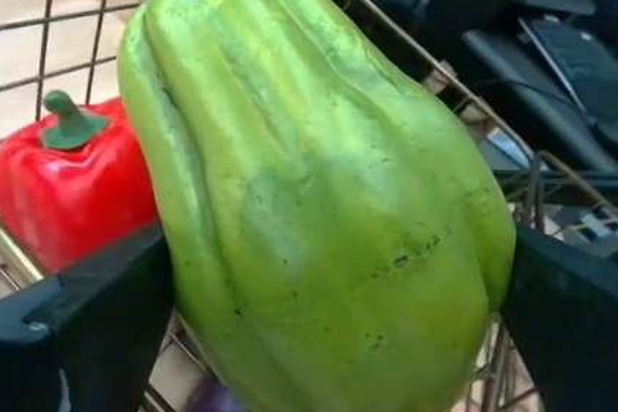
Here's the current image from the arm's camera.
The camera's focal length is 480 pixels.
- If the hand keeps moving straight where it points, how far until the fingertips are level with the red bell pepper @ 69,174, in centimeters?
- 6.3 cm
- teleop check: sideways distance from claw to the red bell pepper @ 69,174, in centimeters?
- 8.8 cm to the left
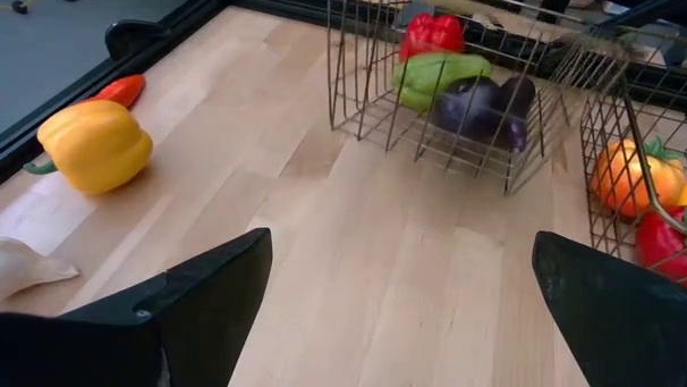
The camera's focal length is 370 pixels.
- If the hand keeps moving straight where it points, how far until the fingertips are level with the white garlic bulb @ 28,269, in centimeters?
- 13.7 cm
- teleop check: sideways distance from claw to the yellow pepper @ 96,143, in centimeters?
- 24.0 cm to the left
